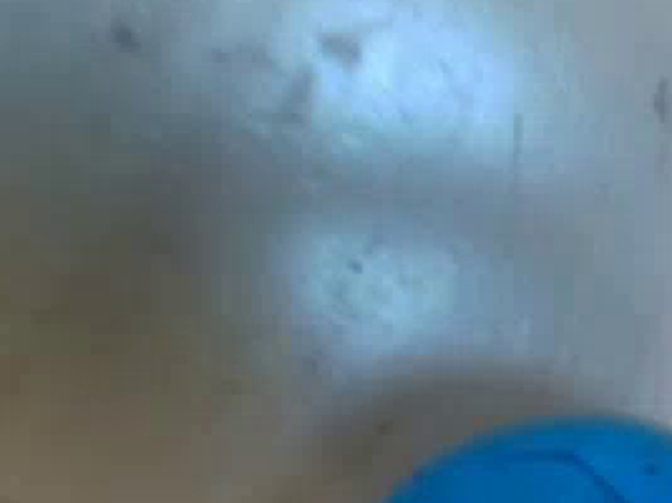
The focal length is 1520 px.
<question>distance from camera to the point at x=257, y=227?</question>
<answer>0.180m</answer>
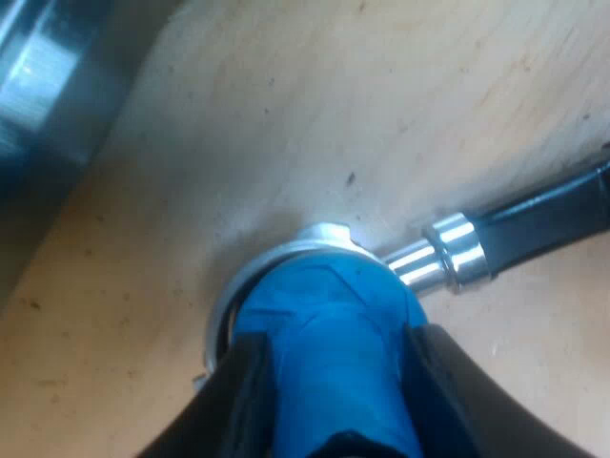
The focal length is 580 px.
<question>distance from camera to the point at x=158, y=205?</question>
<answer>0.186m</answer>
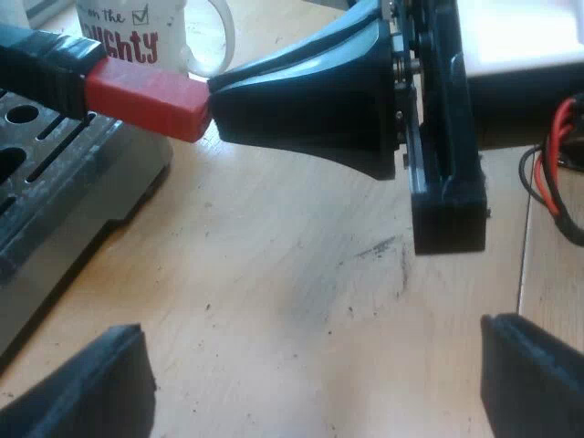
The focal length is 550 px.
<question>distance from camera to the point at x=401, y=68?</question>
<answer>0.175m</answer>
